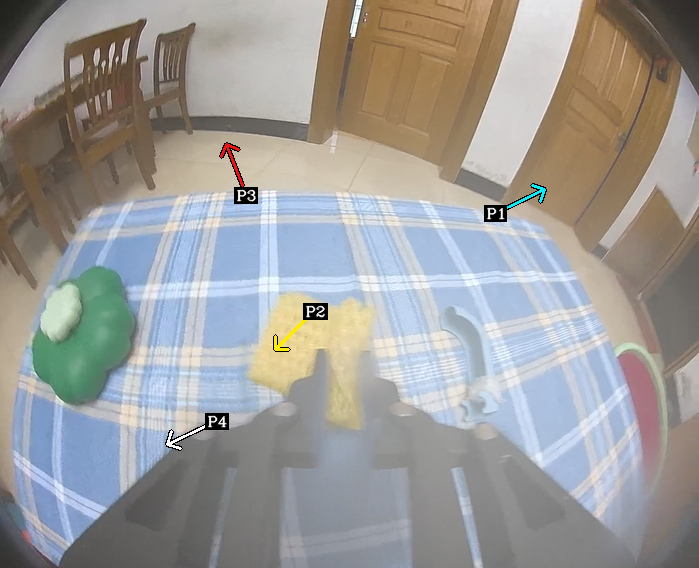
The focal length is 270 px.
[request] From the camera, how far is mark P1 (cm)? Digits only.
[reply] 152.5
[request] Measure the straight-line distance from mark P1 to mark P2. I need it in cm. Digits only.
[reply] 221.4
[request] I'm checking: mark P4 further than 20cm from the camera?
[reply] no
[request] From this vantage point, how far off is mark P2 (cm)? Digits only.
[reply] 13.3
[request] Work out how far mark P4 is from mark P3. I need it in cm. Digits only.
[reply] 184.6
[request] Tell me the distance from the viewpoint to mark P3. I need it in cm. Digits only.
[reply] 146.2
